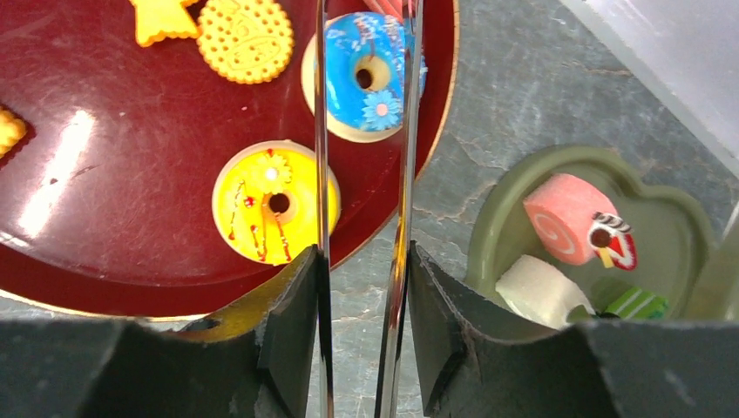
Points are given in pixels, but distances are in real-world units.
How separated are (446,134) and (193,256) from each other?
17.6cm

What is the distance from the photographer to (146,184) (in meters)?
0.202

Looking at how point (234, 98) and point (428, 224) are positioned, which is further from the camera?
point (428, 224)

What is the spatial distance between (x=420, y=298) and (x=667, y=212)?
1.059 feet

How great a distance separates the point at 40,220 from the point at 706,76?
45.0cm

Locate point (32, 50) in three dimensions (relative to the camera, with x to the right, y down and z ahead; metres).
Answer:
(-0.159, -0.076, 0.178)

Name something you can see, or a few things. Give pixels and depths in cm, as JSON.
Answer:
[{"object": "blue donut", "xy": [366, 75], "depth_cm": 19.9}]

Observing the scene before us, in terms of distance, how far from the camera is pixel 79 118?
18.8cm

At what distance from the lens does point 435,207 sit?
262mm

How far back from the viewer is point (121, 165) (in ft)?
0.646

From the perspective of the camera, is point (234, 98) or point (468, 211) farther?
point (468, 211)

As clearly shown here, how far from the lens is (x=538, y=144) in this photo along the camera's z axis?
0.278 metres

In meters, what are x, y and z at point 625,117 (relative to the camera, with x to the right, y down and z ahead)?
(0.206, -0.075, 0.299)

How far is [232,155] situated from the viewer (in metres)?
0.212

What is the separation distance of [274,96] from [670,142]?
330 mm

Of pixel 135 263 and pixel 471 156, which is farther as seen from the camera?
pixel 471 156

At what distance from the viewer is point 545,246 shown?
287mm

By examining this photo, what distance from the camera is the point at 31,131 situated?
0.601 ft
